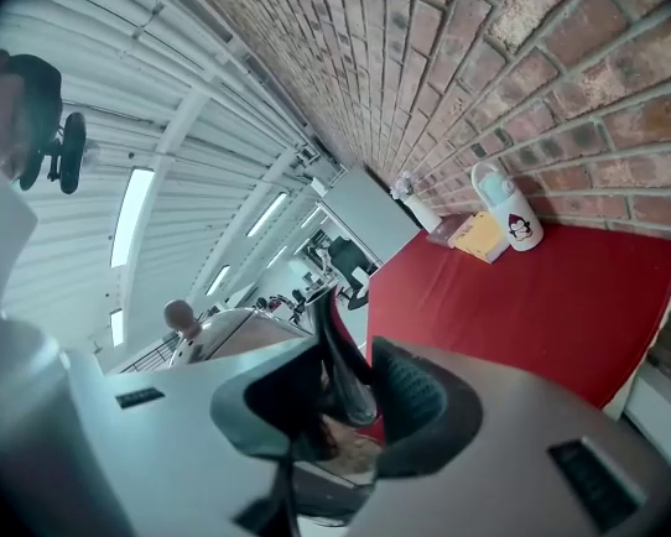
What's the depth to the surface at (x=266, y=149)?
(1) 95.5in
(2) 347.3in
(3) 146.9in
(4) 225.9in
1
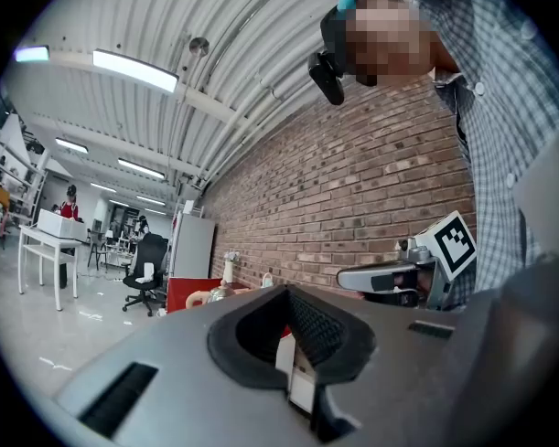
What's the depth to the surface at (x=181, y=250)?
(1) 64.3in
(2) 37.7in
1
